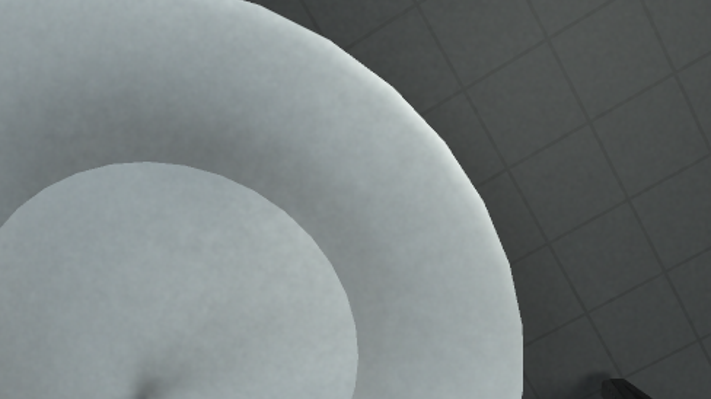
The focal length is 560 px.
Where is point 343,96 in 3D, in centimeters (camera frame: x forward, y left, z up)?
(10.2, 0.2, 1.8)

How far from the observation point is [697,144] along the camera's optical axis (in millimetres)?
116

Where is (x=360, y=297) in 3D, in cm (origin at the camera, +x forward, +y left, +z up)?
(12.0, -0.1, -2.1)

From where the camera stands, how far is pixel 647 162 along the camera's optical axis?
0.12 m

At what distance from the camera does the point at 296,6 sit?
0.11 meters

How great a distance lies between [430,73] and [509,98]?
0.67 inches

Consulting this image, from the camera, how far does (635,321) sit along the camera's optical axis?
125 mm

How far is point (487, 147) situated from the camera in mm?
118

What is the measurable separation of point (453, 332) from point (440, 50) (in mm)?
57

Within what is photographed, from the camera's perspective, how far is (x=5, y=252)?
4.84 inches

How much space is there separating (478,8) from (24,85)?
0.09m

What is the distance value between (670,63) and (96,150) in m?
0.12

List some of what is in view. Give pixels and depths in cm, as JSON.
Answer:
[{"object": "plate", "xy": [193, 246], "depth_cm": 12.1}]

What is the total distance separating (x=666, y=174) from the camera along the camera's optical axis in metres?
0.12

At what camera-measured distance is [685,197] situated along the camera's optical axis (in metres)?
0.12
